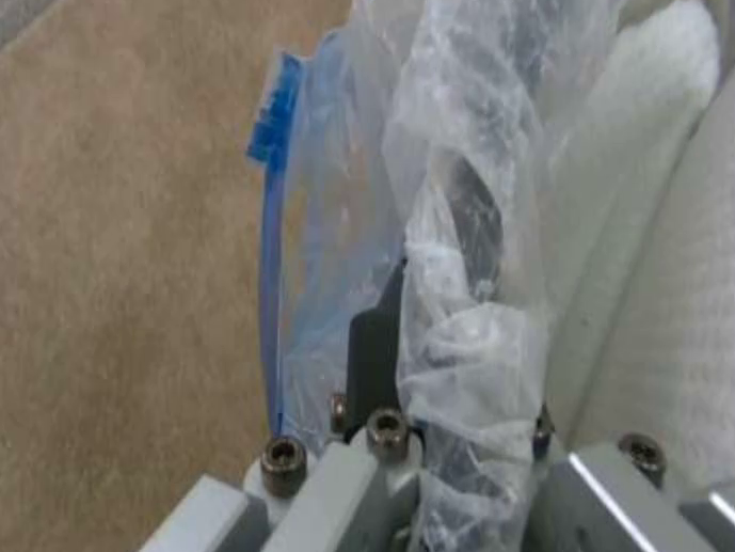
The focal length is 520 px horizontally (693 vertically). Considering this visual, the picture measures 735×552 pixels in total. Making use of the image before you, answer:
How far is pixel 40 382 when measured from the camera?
12.44 inches

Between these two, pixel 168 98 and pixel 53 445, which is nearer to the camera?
pixel 53 445

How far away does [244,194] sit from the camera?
0.393m

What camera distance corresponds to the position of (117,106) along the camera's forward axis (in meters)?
0.393

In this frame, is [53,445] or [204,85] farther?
[204,85]

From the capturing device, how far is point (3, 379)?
12.29 inches

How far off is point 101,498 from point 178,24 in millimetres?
286

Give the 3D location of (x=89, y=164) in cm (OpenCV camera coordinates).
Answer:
(-19.8, -5.9, 37.2)

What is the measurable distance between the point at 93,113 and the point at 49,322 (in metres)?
0.126

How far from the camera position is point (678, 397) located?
0.136m

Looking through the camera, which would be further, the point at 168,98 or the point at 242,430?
the point at 168,98

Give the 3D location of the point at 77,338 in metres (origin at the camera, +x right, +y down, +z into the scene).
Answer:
(-0.184, 0.030, 0.329)

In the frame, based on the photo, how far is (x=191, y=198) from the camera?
1.252 ft

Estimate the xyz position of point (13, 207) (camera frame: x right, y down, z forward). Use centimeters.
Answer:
(-23.8, -3.4, 35.1)

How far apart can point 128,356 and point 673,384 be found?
0.306m

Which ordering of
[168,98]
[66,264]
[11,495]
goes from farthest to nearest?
[168,98]
[66,264]
[11,495]

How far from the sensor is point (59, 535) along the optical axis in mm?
289

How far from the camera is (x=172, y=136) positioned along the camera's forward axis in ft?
1.296

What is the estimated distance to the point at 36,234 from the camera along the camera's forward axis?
1.142ft

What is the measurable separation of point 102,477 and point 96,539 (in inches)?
1.04

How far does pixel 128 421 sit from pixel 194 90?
20.1cm

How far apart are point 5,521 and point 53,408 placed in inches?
2.04

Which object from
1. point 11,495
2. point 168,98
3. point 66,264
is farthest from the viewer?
point 168,98
